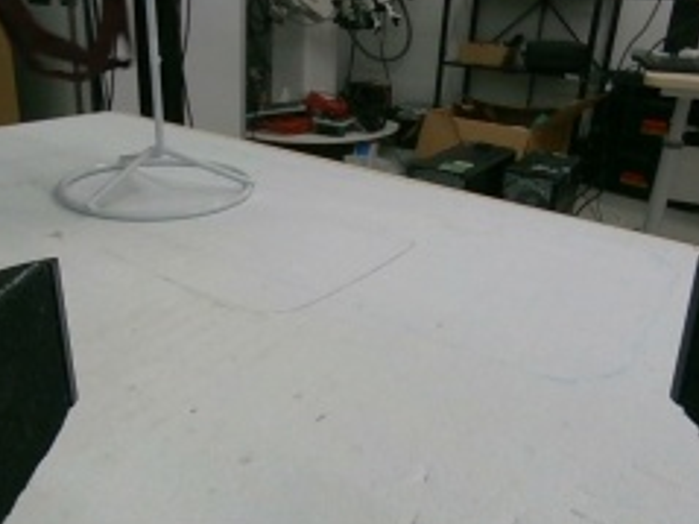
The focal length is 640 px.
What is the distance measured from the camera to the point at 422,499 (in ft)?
0.627

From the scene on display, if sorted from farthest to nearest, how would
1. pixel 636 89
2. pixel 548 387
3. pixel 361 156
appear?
pixel 361 156, pixel 636 89, pixel 548 387

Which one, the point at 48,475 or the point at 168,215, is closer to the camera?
the point at 48,475

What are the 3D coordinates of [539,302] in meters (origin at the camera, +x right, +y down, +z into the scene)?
(0.092, 0.020, 0.316)

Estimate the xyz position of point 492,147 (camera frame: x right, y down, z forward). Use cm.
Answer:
(42.9, -34.6, 195.6)

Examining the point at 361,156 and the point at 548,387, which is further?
the point at 361,156

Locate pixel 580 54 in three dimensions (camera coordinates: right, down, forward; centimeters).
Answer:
(100.8, -91.3, 285.1)

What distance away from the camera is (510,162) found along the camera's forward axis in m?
1.873

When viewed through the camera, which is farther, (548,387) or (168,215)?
(168,215)

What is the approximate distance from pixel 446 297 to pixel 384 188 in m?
0.181

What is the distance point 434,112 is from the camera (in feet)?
8.987

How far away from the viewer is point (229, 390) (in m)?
0.233

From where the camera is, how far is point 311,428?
0.217m

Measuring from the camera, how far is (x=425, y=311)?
302 millimetres

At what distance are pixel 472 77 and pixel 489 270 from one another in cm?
323.3

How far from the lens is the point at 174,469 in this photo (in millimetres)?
194

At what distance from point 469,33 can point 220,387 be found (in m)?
3.403

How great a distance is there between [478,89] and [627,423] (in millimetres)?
3335

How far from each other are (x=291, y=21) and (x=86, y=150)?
8.828ft

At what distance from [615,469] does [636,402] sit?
4.3cm

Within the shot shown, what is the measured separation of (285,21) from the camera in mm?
3007

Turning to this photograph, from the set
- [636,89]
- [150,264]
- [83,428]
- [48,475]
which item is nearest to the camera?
[48,475]

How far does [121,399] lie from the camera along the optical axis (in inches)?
8.81
